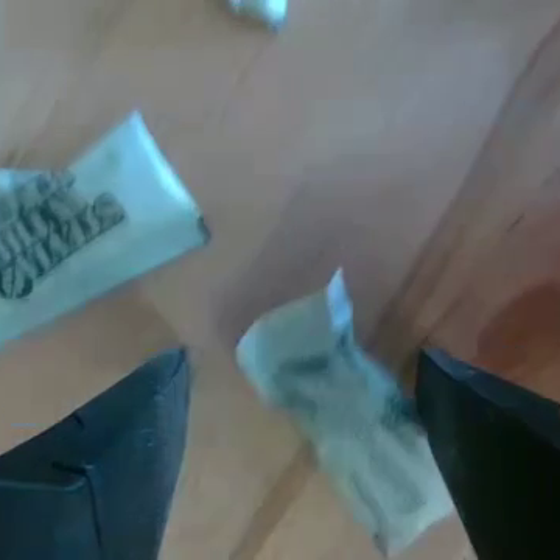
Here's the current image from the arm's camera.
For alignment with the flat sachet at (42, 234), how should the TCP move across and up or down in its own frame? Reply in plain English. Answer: Adjust 5.4 centimeters left and 2.9 centimeters up.
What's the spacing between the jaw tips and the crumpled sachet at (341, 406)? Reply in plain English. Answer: Around 1.1 centimeters, I'd say.
